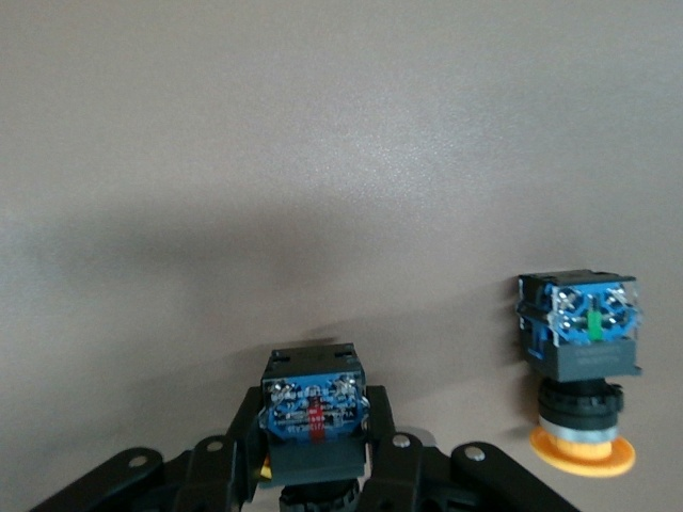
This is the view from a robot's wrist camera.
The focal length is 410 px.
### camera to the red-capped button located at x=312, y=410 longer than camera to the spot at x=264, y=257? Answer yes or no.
No.

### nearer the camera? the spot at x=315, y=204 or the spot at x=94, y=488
spot at x=94, y=488

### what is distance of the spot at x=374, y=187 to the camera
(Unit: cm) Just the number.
16.8

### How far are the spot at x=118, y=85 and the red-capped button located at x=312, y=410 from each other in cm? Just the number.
13.8

